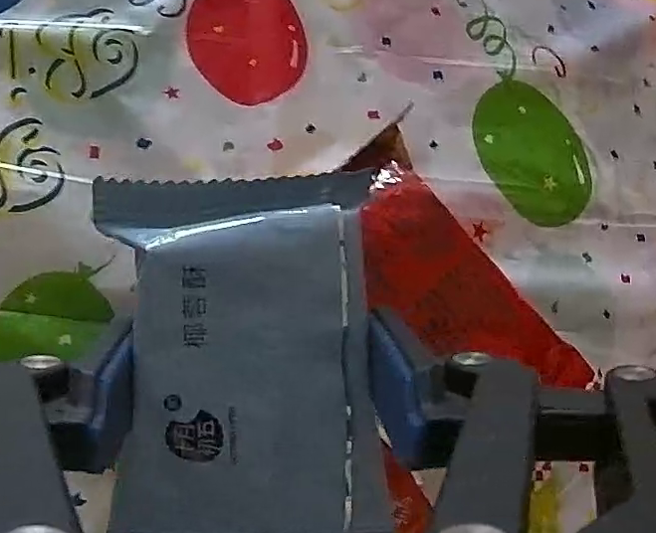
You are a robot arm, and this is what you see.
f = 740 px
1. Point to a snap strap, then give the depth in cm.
I can't find the snap strap in this picture.
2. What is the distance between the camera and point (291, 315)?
The distance from the camera to point (291, 315) is 14.0cm.
